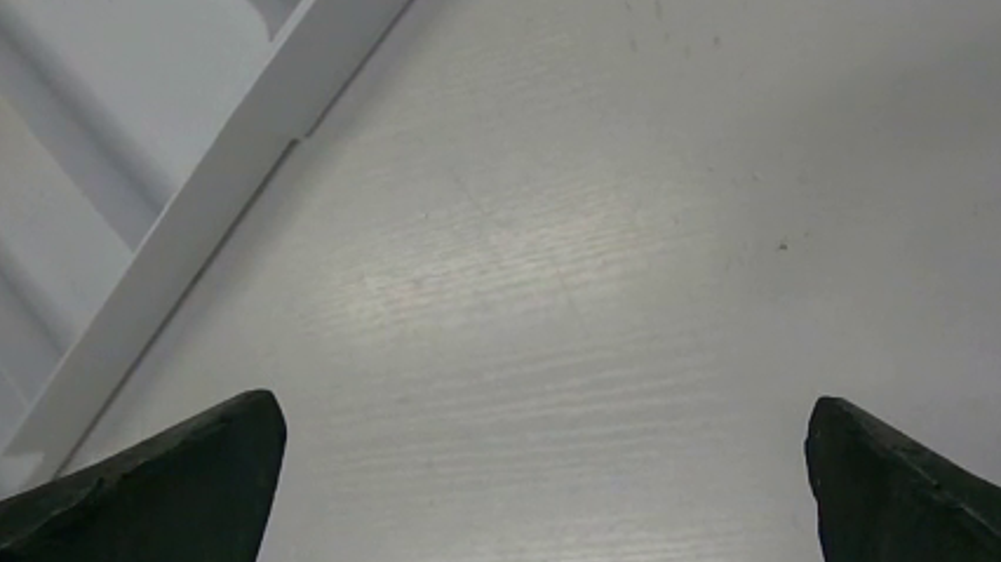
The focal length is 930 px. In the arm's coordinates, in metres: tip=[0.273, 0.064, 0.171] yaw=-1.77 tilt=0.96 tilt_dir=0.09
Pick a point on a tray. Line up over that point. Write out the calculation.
Tray: at (144, 69)
Where the gripper would land: (751, 370)
Gap right in the image: about -0.243 m
Gap up in the image: about 0.119 m
Image right, in the arm's axes = (cos(yaw), sin(yaw)) = (cos(-1.77), sin(-1.77)) = (-0.198, -0.980)
Image up, in the arm's axes = (-sin(yaw), cos(yaw)) = (0.980, -0.198)
Move = gap right * image right + gap up * image up = -0.243 * (-0.198, -0.980) + 0.119 * (0.980, -0.198) = (0.165, 0.215) m
New position = tip + move = (0.273, 0.064) + (0.165, 0.215) = (0.438, 0.279) m
Distance to move = sqrt(0.165^2 + 0.215^2) = 0.271 m
Lined up already (within 0.02 m)? 0.271 >= 0.02, so no
